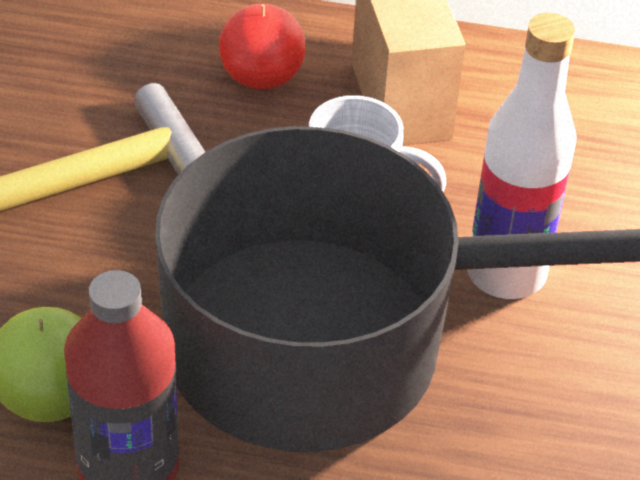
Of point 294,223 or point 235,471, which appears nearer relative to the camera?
point 235,471

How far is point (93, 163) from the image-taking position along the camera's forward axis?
123.5 cm

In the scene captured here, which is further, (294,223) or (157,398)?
(294,223)

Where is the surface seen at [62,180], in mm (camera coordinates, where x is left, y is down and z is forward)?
(195, -45, 1227)

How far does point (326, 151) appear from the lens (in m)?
1.149

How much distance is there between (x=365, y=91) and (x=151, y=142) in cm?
18.7

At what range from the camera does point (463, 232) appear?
123.3cm

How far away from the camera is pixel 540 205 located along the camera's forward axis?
3.672ft

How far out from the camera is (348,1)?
1.669 metres

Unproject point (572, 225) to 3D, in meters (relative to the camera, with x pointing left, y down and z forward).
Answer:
(-0.194, -0.011, 1.243)

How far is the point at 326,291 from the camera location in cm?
118.1

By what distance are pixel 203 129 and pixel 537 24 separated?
1.151ft

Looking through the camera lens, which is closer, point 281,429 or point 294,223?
point 281,429

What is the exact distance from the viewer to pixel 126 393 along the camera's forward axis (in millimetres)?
966

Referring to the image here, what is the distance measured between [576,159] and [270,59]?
25.7cm

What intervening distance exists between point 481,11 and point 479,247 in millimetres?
633

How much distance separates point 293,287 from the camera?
1182mm
